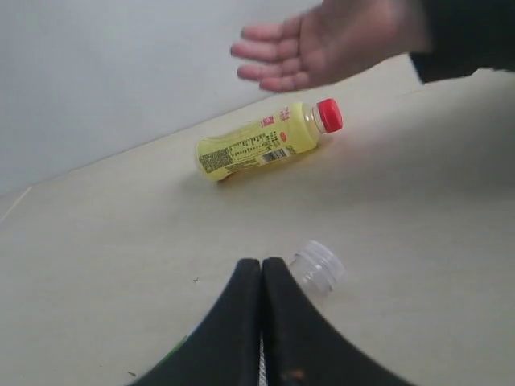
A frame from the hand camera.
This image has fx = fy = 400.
Which object is physically narrower, the yellow bottle or the red cap seen at (327, 108)?
(1) the red cap
(2) the yellow bottle
-> 1
To move the red cap seen at (327, 108) onto the spot where the yellow bottle seen at (288, 133) is, which way and how far in camera left/right, up/down and forward/back?
(1) 1.9 inches right, 1.2 inches down, 0.1 inches forward
(2) 1.9 inches left, 1.2 inches up, 0.1 inches forward
(3) 1.9 inches right, 1.2 inches up, 0.1 inches forward
(4) 1.9 inches left, 1.2 inches down, 0.1 inches forward
-> 4
